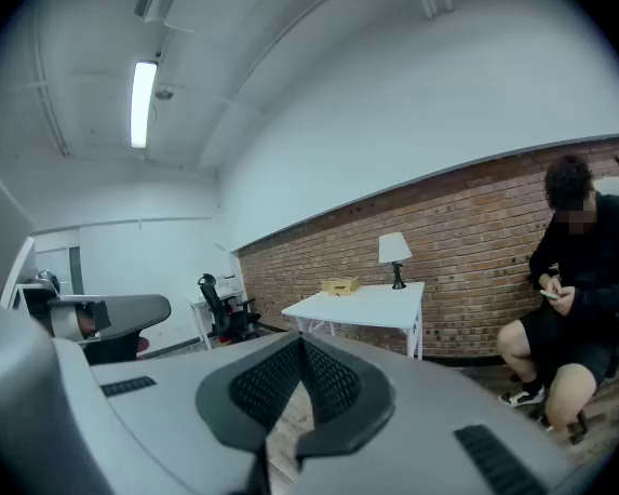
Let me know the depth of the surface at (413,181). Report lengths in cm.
About 96.1 centimetres.

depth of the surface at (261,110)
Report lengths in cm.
About 179.6 centimetres.

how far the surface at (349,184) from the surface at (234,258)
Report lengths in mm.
About 2496 millimetres.

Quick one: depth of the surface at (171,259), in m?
About 2.166 metres.

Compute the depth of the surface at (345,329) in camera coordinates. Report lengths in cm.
About 153.2 centimetres.

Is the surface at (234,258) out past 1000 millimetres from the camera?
Yep.

